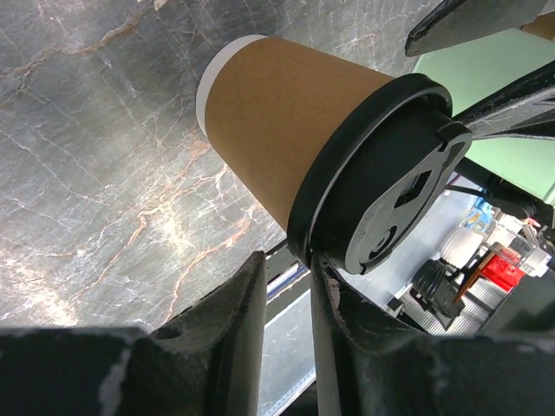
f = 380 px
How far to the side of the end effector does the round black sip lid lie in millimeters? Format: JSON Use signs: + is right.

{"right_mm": 35}

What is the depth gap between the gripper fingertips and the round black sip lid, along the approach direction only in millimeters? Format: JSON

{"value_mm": 9}

